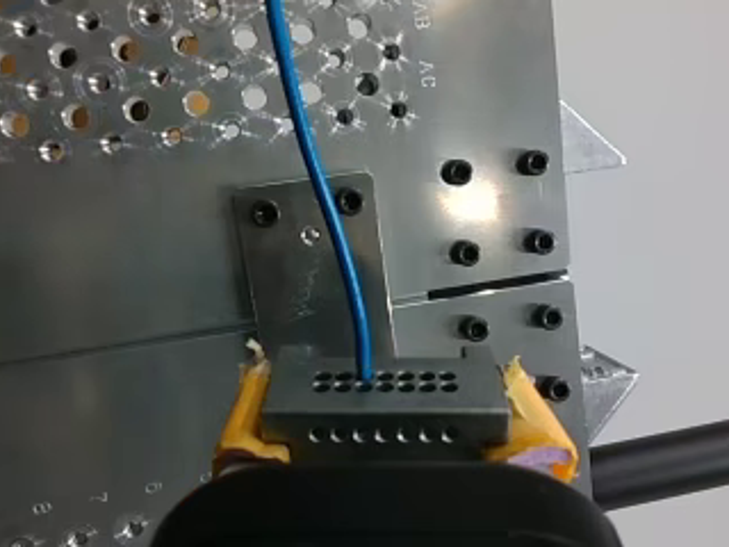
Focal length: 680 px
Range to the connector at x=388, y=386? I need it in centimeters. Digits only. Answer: 12.7
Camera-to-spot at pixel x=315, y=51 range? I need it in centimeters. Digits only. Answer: 24.3
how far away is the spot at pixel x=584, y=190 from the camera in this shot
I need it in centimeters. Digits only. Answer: 29.7
